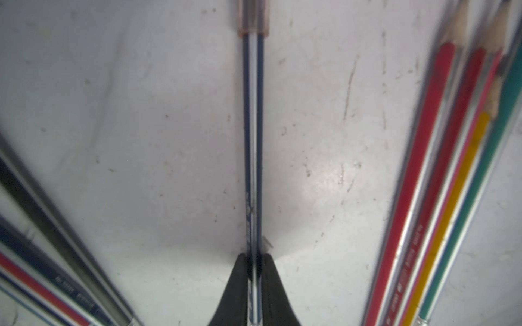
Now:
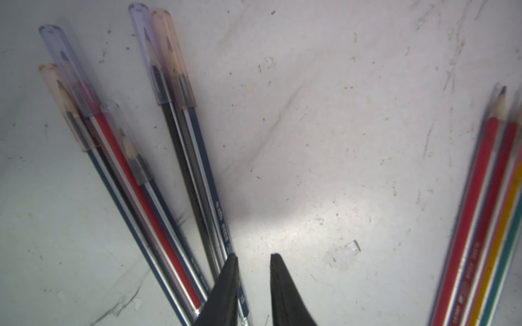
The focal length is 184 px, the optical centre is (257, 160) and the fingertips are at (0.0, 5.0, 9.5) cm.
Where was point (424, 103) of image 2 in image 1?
[339, 28]
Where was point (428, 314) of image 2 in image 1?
[364, 303]
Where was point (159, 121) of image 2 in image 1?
out of view
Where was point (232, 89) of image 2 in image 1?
[15, 32]
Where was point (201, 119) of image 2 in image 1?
out of view
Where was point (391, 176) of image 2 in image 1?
[300, 150]
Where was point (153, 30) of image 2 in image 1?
out of view
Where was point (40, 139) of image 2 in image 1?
out of view
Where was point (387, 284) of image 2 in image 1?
[313, 279]
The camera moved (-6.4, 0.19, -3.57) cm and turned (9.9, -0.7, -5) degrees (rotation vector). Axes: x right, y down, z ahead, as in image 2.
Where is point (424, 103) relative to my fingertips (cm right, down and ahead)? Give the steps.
In image 1: (339, 28)
Lens distortion: small
With the camera's turn undone = (339, 28) rotated by (-9.9, 0.7, 5) degrees = (343, 77)
Parallax in x = 343 − 424 = -81 px
Pixels from centre = 343 − 257 = 86 px
Depth = (focal length × move right − pixels from centre × move ahead) / parallax = (184 × (-6.4) − 86 × (-3.57)) / (-81) = (-1177.6 − (-307.02)) / (-81) = -870.58 / (-81) = 10.7 cm
Right of the camera ≈ 9.8 cm
Down from the camera ≈ -3.2 cm
Offset = (right, down, depth) − fingertips = (9.8, -3.2, 10.7) − (0.0, 5.0, 9.5) = (9.8, -8.2, 1.2) cm
Would closing now pinch that exact spot? no
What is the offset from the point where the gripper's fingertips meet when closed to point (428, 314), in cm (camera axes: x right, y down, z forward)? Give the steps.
In image 1: (364, 303)
Lens distortion: small
With the camera's turn undone = (364, 303) rotated by (-9.9, 0.7, 5) degrees = (370, 376)
Parallax in y = 376 − 314 = 62 px
Pixels from centre = 376 − 160 = 216 px
Depth = (focal length × move down − pixels from centre × move ahead) / parallax = (184 × 0.19 − 216 × (-3.57)) / 62 = (34.96 − (-771.12)) / 62 = 806.08 / 62 = 13.0 cm
Right of the camera ≈ 12.2 cm
Down from the camera ≈ 10.3 cm
Offset = (right, down, depth) − fingertips = (12.2, 10.3, 13.0) − (0.0, 5.0, 9.5) = (12.2, 5.3, 3.5) cm
Would closing now pinch that exact spot? no
